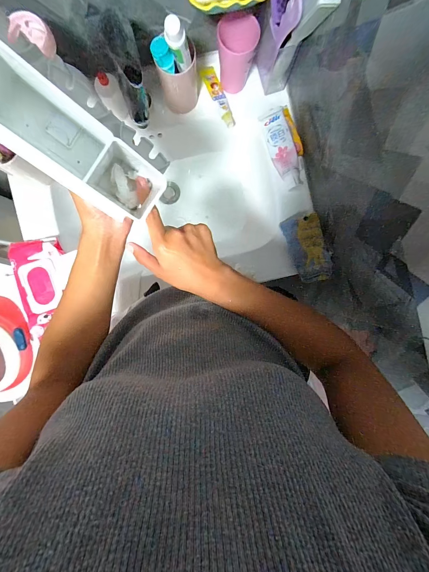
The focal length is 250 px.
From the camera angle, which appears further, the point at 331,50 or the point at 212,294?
the point at 331,50

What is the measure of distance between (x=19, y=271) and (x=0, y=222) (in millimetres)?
425

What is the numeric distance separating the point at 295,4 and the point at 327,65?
9.4 cm

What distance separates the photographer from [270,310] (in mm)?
335

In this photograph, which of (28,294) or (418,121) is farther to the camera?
(28,294)

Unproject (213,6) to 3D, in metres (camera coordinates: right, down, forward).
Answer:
(-0.001, -0.389, 0.351)

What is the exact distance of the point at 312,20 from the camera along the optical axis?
1.183 feet

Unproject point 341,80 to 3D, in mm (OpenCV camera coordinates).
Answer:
(188, -305, 374)

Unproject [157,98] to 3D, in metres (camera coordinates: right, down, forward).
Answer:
(-0.117, -0.385, 0.519)

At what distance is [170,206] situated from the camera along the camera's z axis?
0.66 m

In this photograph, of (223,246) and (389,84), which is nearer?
(389,84)

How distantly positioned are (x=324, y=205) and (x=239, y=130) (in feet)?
0.91

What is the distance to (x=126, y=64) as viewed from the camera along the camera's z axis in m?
0.37

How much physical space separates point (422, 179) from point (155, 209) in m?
0.30

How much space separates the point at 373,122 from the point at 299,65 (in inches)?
9.04

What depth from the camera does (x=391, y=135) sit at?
305 millimetres

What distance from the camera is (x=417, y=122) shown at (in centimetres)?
26.9

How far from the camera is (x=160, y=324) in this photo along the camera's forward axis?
324 millimetres

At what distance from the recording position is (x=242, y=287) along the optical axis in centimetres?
33.4

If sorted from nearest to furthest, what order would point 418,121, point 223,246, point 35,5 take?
point 418,121 → point 35,5 → point 223,246

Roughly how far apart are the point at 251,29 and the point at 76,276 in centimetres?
48.7

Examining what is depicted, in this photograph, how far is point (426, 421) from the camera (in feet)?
1.15

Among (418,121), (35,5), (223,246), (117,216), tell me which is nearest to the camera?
(117,216)
